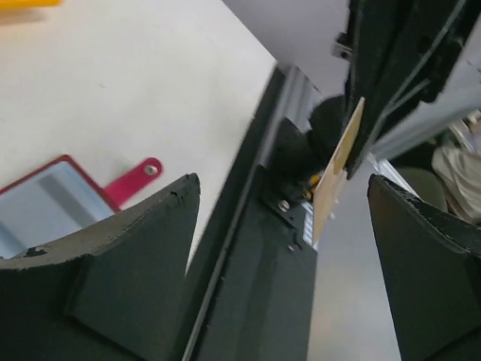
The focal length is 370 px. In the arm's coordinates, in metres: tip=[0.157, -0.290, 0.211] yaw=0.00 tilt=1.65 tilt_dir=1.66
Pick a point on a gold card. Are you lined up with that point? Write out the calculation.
Gold card: pixel (333, 180)
Going straight down, the gripper lands at: (56, 312)
Gap right in the picture ≈ 0.052 m
Gap up in the picture ≈ 0.038 m
Picture right, in the arm's axes = (cos(yaw), sin(yaw)) = (cos(0.00), sin(0.00)) = (1.000, 0.000)
Picture up, in the arm's axes = (-sin(yaw), cos(yaw)) = (0.000, 1.000)
Move = gap right × picture right + gap up × picture up = 0.052 × (1.000, 0.000) + 0.038 × (0.000, 1.000) = (0.052, 0.038) m
Goal = tip + move = (0.157, -0.290) + (0.052, 0.038) = (0.209, -0.252) m
Length of the move = √(0.052² + 0.038²) = 0.064 m
Lined up (within 0.02 m)? 0.064 ≥ 0.02, so no
